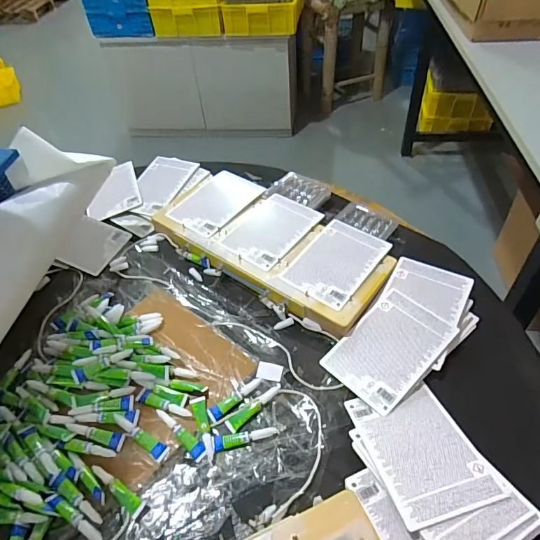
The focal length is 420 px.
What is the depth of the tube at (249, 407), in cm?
55.2
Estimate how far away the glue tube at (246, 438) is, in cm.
52.6
